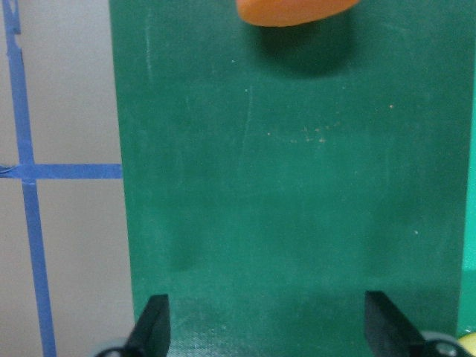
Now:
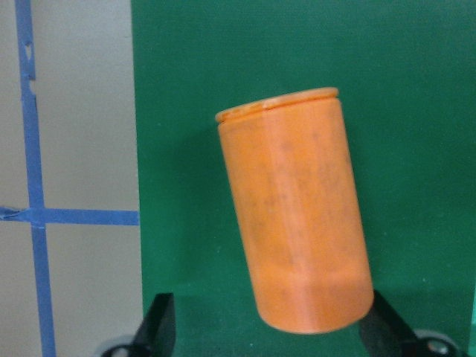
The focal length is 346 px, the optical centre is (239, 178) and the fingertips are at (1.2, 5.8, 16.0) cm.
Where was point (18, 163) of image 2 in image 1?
[7, 119]
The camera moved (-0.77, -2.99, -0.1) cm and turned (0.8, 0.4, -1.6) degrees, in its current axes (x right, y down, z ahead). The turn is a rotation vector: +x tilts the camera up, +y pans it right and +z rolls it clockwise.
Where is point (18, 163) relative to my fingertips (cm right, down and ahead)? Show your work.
Same point in image 1: (7, 119)
Lens distortion: small
With the camera's turn undone = (7, 119) rotated by (-0.8, -0.4, 1.6) degrees = (6, 117)
Shift in y = 117 - 163 = -46 px
Pixels from centre = 117 - 178 = -61 px
Depth = (focal length · move down - pixels from centre · move ahead) / shift = (346 · (-2.99) - (-61) · (-0.1)) / (-46) = (-1034.54 - 6.1) / (-46) = -1040.64 / (-46) = 22.6 cm
Right of the camera = (x - centre x) · depth / focal length = (18 - 239) · 22.6 / 346 = -14.4 cm
Down from the camera = (y - centre y) · depth / focal length = (163 - 178) · 22.6 / 346 = -1.0 cm
Offset = (right, down, depth) - fingertips = (-14.4, -1.0, 22.6) - (1.2, 5.8, 16.0) = (-15.6, -6.8, 6.6) cm
Would the fingertips close on that exact spot? no
